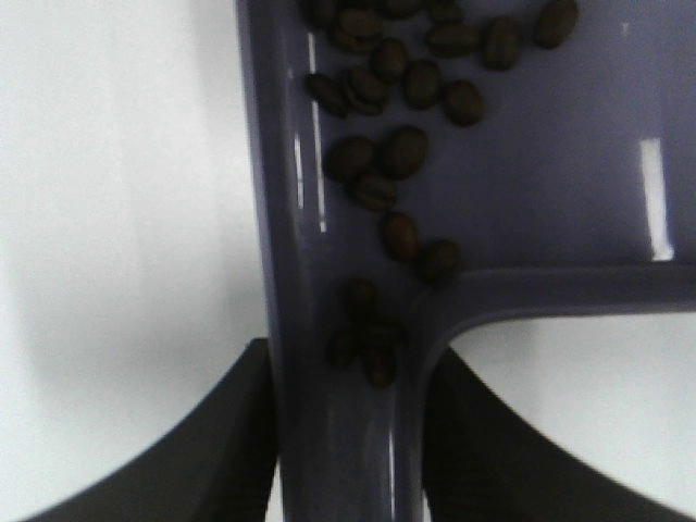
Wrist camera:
What's the distance from my viewpoint to the coffee bean at x=402, y=152? Use cm. Digits only. -> 10.7
distance camera point x=219, y=378
Use cm. Digits only. -> 13.0
The coffee bean at x=402, y=152 and point x=629, y=346: distance? Use cm. Digits only. -> 7.3
Please compute the straight-line distance between point x=106, y=331 and point x=256, y=260. Use cm. Digits only. -> 4.0
